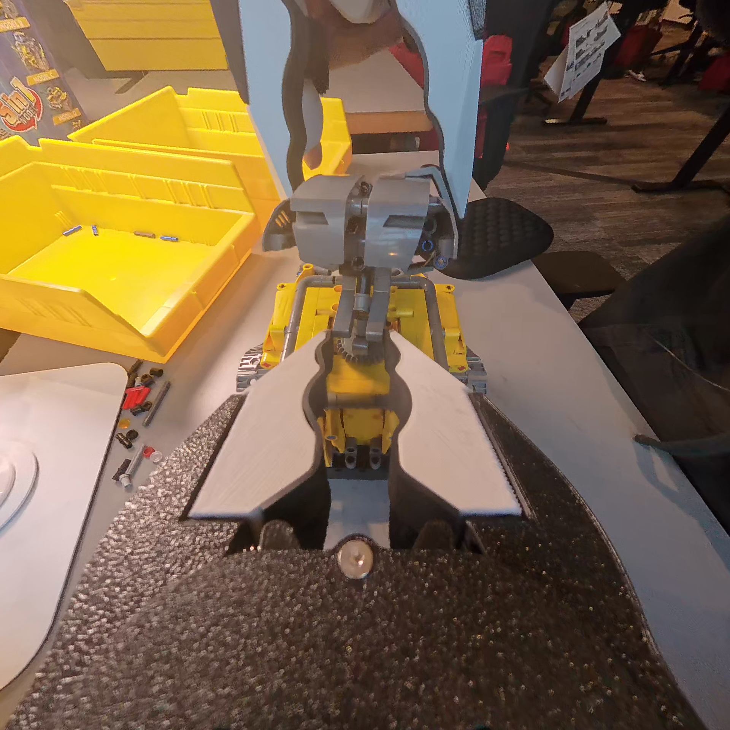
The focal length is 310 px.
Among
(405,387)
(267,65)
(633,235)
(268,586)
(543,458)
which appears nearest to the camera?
(268,586)

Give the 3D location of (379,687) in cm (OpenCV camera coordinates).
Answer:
(0.2, 4.1, 3.9)

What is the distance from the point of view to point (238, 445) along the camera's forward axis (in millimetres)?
78

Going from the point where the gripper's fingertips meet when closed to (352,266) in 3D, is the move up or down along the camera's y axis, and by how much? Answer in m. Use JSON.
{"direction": "up", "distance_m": 0.031}

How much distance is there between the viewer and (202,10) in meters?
0.623

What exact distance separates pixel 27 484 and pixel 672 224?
8.802 ft

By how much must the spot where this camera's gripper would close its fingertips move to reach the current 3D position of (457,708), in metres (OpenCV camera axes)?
(0.011, 0.057, -0.115)

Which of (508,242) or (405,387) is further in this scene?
(508,242)

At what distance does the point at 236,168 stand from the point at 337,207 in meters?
0.286

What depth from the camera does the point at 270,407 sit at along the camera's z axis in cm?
9.0

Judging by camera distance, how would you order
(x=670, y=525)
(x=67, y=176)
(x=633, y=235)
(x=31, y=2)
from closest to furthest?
(x=670, y=525) → (x=67, y=176) → (x=31, y=2) → (x=633, y=235)

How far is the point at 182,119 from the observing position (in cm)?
50.0

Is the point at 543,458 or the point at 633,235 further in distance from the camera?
the point at 633,235

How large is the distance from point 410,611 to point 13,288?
33.1cm

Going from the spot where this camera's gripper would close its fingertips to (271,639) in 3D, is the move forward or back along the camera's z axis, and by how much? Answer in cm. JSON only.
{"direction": "back", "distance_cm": 10.9}

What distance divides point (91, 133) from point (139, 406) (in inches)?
14.71

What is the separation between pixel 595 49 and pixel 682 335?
3.288 meters

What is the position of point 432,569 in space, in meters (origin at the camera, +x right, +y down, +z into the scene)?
(0.011, 0.034, 0.051)

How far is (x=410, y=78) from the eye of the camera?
0.668m

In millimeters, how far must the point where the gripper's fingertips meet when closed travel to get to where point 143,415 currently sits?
229

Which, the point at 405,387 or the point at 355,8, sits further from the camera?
the point at 355,8

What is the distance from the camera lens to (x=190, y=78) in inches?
26.11

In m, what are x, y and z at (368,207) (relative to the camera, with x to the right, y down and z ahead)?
(0.001, -0.062, 0.120)

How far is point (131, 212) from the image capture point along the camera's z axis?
39.7 centimetres

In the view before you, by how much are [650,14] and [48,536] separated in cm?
618.1

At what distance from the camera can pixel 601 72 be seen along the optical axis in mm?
2402

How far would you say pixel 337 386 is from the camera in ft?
0.481
